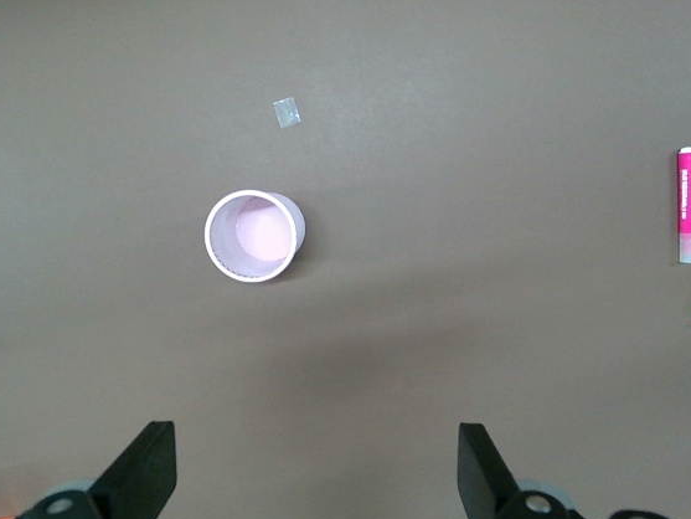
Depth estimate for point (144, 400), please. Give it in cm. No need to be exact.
60 cm
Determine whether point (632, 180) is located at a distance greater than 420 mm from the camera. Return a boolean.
True
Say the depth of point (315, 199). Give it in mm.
554 mm
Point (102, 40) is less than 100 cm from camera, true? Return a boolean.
True
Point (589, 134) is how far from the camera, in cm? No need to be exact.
54 cm
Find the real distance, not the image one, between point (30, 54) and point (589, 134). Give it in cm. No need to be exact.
64 cm
